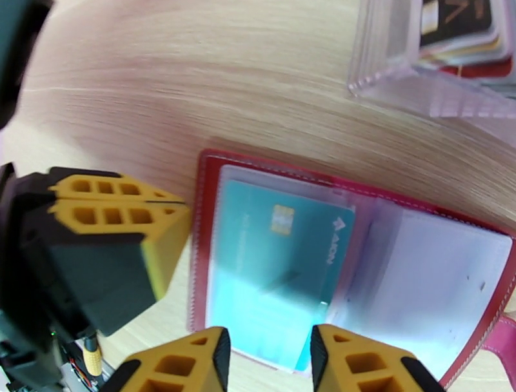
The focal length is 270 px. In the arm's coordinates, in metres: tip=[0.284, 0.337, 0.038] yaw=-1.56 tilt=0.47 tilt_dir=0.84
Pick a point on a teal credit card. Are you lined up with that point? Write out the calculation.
Teal credit card: at (280, 242)
Where the gripper would land: (290, 307)
Error right in the image ≈ -0.005 m
Error up in the image ≈ 0.030 m
Image right, in the arm's axes = (cos(yaw), sin(yaw)) = (cos(-1.56), sin(-1.56)) = (0.011, -1.000)
Image up, in the arm's axes = (-sin(yaw), cos(yaw)) = (1.000, 0.011)
Move = error right · image right + error up · image up = -0.005 · (0.011, -1.000) + 0.030 · (1.000, 0.011) = (0.030, 0.005) m
Target = tip + move = (0.284, 0.337) + (0.030, 0.005) = (0.314, 0.342) m
Distance to move = √(0.030² + 0.005²) = 0.030 m
Lined up (within 0.02 m)? 0.030 ≥ 0.02, so no
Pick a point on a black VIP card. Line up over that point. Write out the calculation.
Black VIP card: at (447, 19)
Where the gripper would land: (290, 307)
Error right in the image ≈ 0.053 m
Error up in the image ≈ 0.103 m
Image right, in the arm's axes = (cos(yaw), sin(yaw)) = (cos(-1.56), sin(-1.56)) = (0.011, -1.000)
Image up, in the arm's axes = (-sin(yaw), cos(yaw)) = (1.000, 0.011)
Move = error right · image right + error up · image up = 0.053 · (0.011, -1.000) + 0.103 · (1.000, 0.011) = (0.104, -0.052) m
Target = tip + move = (0.284, 0.337) + (0.104, -0.052) = (0.388, 0.285) m
Distance to move = √(0.104² + (-0.052)²) = 0.116 m
Lined up before moving (within 0.02 m)? 0.116 ≥ 0.02, so no
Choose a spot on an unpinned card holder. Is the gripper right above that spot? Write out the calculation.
Unpinned card holder: at (416, 275)
Where the gripper would land: (290, 307)
Error right in the image ≈ 0.050 m
Error up in the image ≈ 0.020 m
Image right, in the arm's axes = (cos(yaw), sin(yaw)) = (cos(-1.56), sin(-1.56)) = (0.011, -1.000)
Image up, in the arm's axes = (-sin(yaw), cos(yaw)) = (1.000, 0.011)
Move = error right · image right + error up · image up = 0.050 · (0.011, -1.000) + 0.020 · (1.000, 0.011) = (0.021, -0.050) m
Target = tip + move = (0.284, 0.337) + (0.021, -0.050) = (0.305, 0.287) m
Distance to move = √(0.021² + (-0.050)²) = 0.054 m
Lined up (within 0.02 m)? 0.054 ≥ 0.02, so no
